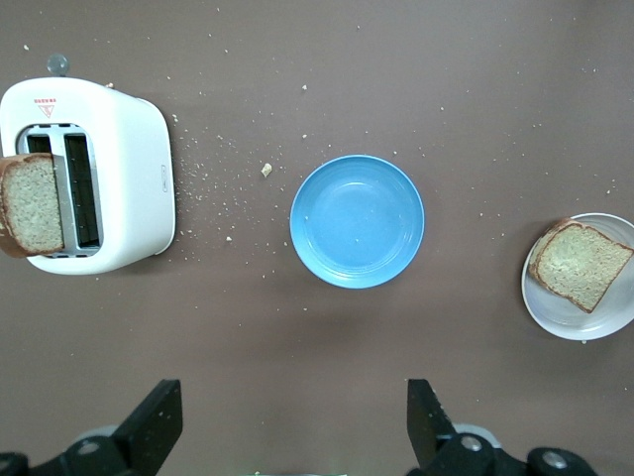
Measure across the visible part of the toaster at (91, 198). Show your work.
Physical size: about 21.5 cm
Edges: (77, 78), (100, 271)
Apparent size = sqrt((100 - 77)^2 + (271 - 78)^2) = 194 px
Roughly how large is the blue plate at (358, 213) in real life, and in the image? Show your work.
Physical size: about 19.7 cm
Edges: (357, 155), (357, 288)
Apparent size = 288 - 155 = 133 px
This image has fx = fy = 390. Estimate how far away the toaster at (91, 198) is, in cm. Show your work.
Distance from the camera = focal length * physical size / apparent size = 390 * 21.5 / 194 = 43.2 cm
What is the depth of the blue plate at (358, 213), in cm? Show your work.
Distance from the camera = focal length * physical size / apparent size = 390 * 19.7 / 133 = 57.8 cm
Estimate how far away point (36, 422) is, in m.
0.661
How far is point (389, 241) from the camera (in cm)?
58.5
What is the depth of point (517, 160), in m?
0.570
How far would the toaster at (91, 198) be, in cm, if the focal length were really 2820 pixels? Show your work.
Distance from the camera = focal length * physical size / apparent size = 2820 * 21.5 / 194 = 312.5 cm
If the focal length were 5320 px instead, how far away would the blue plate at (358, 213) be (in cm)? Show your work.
Distance from the camera = focal length * physical size / apparent size = 5320 * 19.7 / 133 = 788.0 cm
